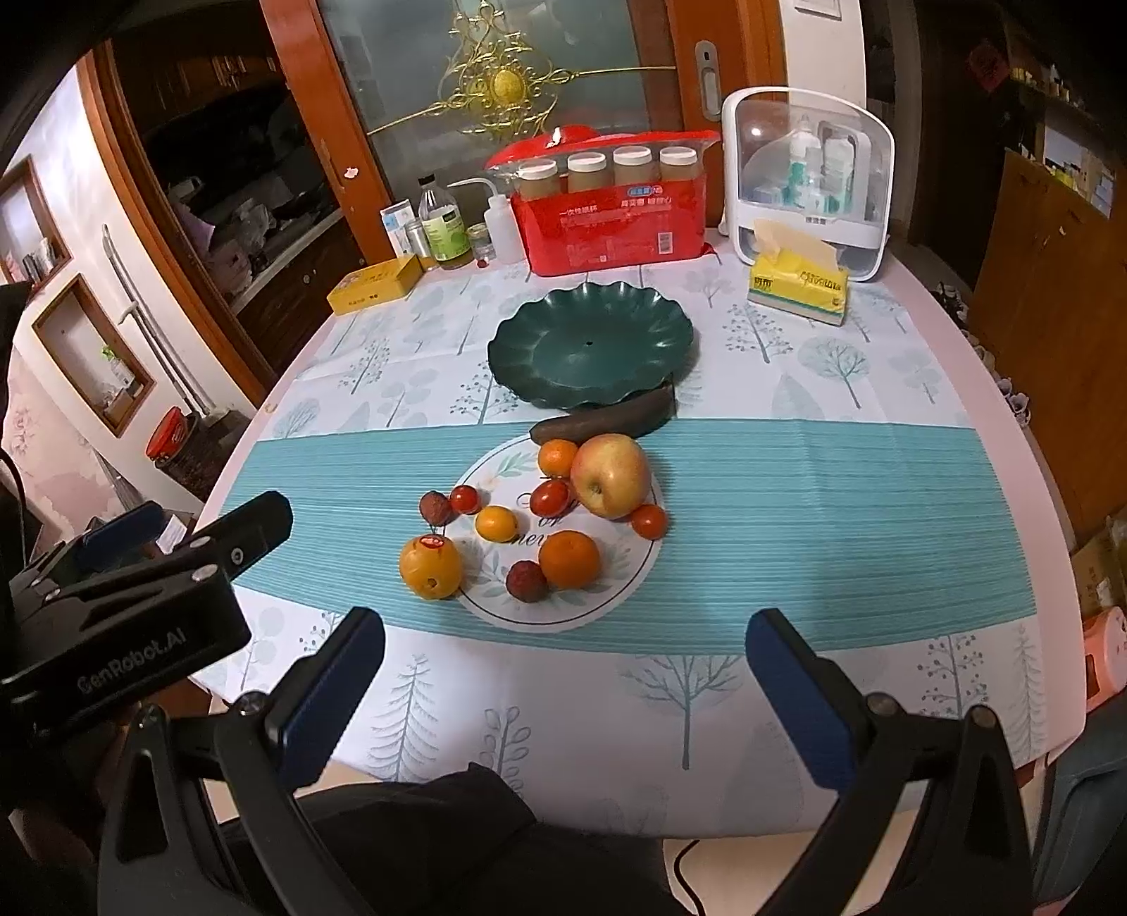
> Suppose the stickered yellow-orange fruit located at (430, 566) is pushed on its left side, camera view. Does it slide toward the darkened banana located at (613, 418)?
yes
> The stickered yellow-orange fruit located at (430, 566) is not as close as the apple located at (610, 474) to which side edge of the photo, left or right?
right
